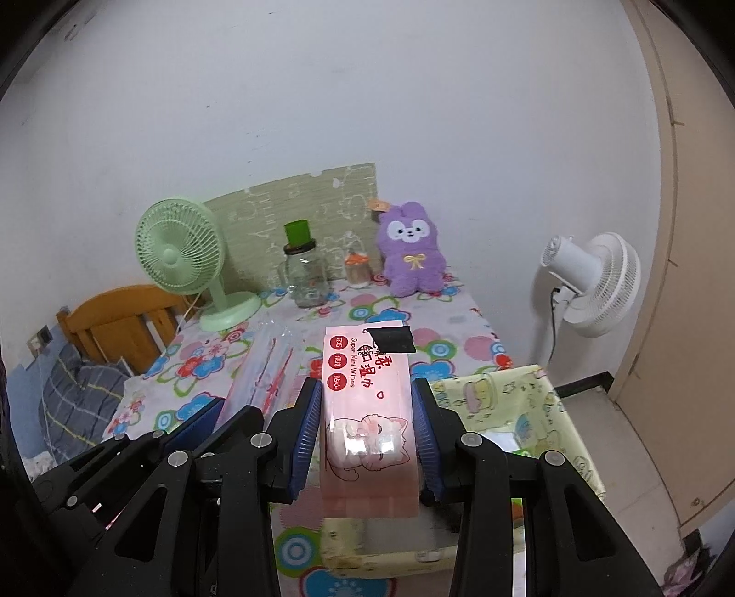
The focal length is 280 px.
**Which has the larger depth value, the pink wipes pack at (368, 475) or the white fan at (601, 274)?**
white fan

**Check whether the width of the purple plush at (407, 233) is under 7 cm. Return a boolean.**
False

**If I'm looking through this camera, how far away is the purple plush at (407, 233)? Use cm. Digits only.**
58.5

